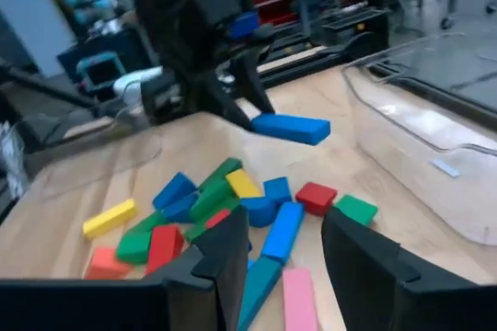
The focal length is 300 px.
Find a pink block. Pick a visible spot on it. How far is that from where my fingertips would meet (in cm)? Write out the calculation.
Where the fingertips would meet: pixel (290, 217), depth ≈ 10.9 cm
Pink block: pixel (298, 289), depth ≈ 25.4 cm
Ahead = object depth - fingertip depth = 25.4 - 10.9 = 14.5 cm
Right of the fingertips ≈ 2.1 cm
Down from the fingertips ≈ 8.6 cm
Straight-line distance = √(ahead² + right² + down²) = √(14.5² + 2.1² + 8.6²) = 17.0 cm
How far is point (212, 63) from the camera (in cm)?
33.0
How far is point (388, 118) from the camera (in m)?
0.30
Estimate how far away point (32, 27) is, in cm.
387.1
